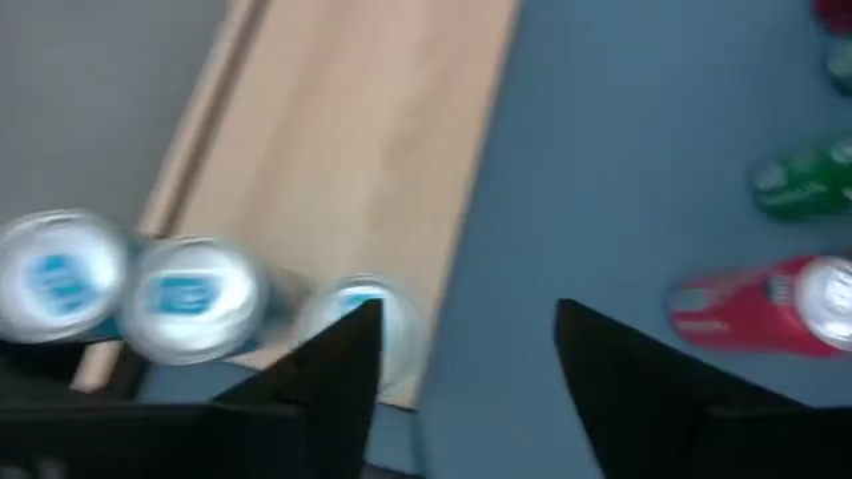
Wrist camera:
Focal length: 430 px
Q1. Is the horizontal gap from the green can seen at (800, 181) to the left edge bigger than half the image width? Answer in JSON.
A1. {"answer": "yes"}

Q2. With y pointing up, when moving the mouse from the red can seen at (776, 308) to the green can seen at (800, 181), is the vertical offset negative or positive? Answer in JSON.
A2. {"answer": "positive"}

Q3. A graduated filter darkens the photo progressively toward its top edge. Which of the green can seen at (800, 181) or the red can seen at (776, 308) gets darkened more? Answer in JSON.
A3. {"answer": "the green can"}

